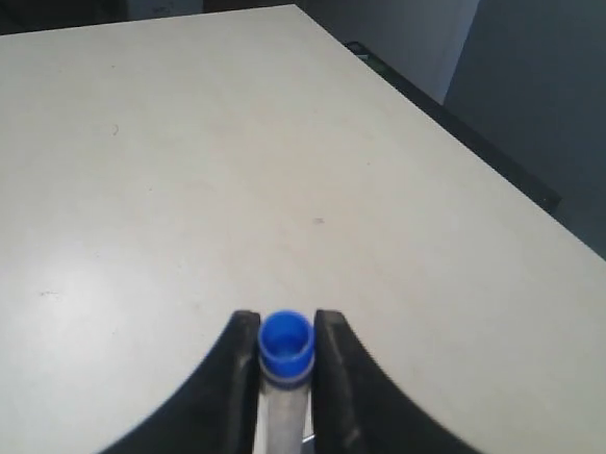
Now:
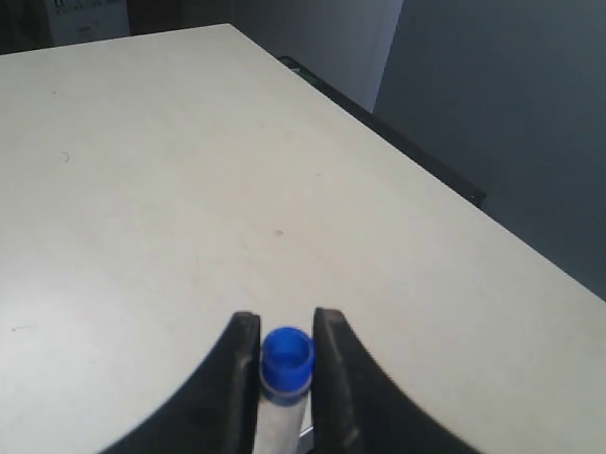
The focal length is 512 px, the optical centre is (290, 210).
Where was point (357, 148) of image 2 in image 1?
[415, 138]
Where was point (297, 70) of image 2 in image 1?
[364, 57]
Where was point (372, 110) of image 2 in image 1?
[442, 102]
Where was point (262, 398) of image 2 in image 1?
moved
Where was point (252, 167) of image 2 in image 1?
[300, 151]
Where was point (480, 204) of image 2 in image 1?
[551, 208]
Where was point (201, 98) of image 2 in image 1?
[257, 78]
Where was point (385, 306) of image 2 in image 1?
[425, 310]
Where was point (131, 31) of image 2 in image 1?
[205, 13]
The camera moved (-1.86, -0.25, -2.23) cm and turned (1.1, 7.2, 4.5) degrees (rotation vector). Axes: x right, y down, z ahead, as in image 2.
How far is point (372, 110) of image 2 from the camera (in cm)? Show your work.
Same point in image 1: (442, 102)
Lens distortion: small
Corrected for the turn = (442, 102) rotated by (-1.1, -7.2, -4.5) degrees = (366, 106)
Disparity in x = 366 - 372 = -6 px, too small to triangulate
Estimated depth ≈ 105.2 cm
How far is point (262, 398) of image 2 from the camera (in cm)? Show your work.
Same point in image 1: it moved, so can't triangulate
Estimated depth ≈ 11.3 cm
